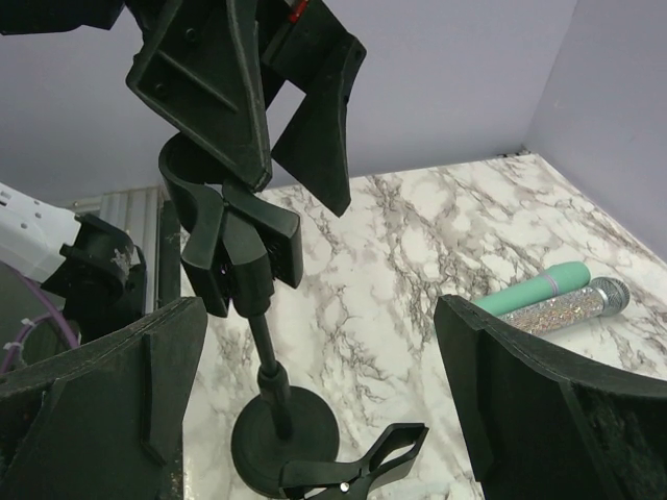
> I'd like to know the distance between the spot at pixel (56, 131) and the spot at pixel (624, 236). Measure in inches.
35.8
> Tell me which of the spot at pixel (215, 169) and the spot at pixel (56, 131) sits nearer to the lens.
spot at pixel (215, 169)
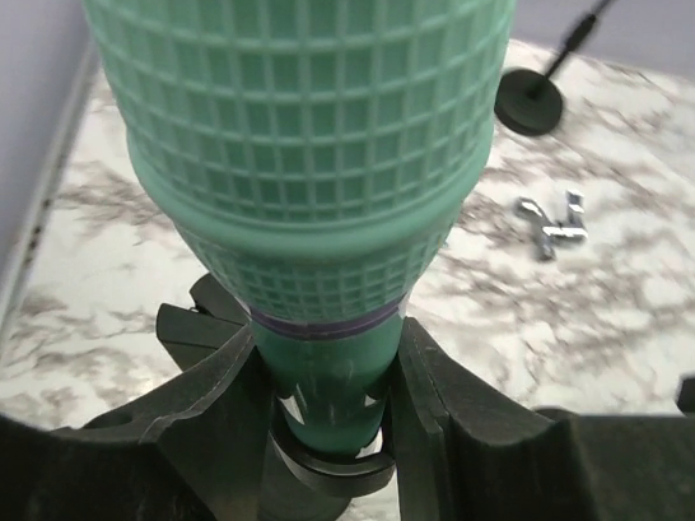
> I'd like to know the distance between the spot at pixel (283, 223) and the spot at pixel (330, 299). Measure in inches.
0.7
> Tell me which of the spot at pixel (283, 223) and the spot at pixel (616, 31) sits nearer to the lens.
spot at pixel (283, 223)
